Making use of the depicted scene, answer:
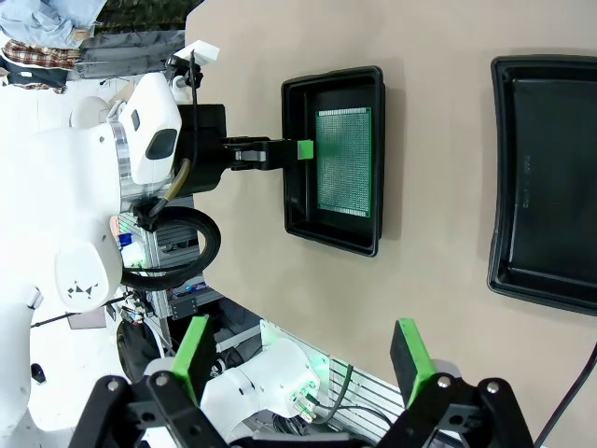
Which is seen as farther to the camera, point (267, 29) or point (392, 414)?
point (392, 414)

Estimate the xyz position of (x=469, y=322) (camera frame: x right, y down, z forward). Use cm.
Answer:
(17.2, 9.0, 29.6)

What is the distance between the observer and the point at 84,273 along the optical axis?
0.228m

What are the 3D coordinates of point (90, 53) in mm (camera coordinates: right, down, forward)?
(-1400, -1204, 1701)

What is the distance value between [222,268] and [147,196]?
1.278ft

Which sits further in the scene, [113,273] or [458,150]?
[458,150]

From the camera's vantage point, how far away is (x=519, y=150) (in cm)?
22.9

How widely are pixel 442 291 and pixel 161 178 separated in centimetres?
28.6

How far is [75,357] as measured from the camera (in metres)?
2.265

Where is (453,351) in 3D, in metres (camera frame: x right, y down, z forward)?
(0.166, 0.126, 0.313)

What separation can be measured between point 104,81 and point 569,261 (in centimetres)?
337.4

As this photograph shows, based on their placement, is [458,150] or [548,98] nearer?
[548,98]

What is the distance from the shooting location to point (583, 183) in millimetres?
193

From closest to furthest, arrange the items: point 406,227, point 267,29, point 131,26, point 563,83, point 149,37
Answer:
point 563,83 < point 406,227 < point 267,29 < point 131,26 < point 149,37

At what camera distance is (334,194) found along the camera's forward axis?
15.51 inches

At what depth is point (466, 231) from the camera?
28.4cm

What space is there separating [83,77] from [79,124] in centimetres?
69.5

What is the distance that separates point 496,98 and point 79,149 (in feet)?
1.066

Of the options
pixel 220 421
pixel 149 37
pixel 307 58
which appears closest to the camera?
pixel 307 58

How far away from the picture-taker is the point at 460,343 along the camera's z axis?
307 millimetres

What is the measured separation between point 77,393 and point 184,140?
306.9 cm

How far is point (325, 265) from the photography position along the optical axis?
43.2 cm

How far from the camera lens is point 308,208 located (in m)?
0.424
